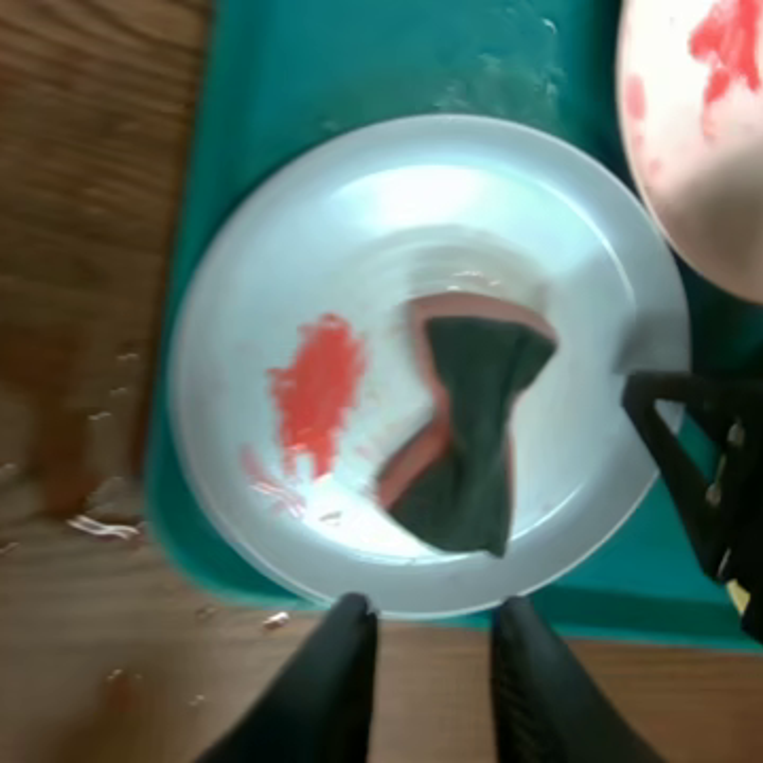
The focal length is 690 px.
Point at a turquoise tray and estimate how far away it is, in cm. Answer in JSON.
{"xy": [327, 64], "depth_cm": 22.2}
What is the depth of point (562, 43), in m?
0.234
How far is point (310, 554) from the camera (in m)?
0.269
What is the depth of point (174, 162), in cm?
22.4
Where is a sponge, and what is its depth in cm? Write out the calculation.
Location: (482, 338)
Edge pixels: (441, 550), (488, 297)
Size in the image = √((488 − 441)² + (550 − 297)²) = 257 px
True size ≈ 9.4 cm
Depth = focal length × true size ÷ size in the image = 690 × 9.4 ÷ 257 = 25.2 cm
